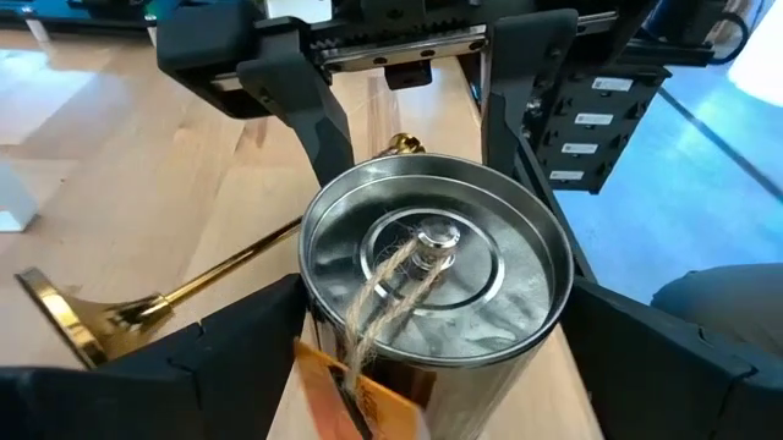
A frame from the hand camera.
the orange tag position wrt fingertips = left by 1 cm, down by 2 cm, back by 3 cm
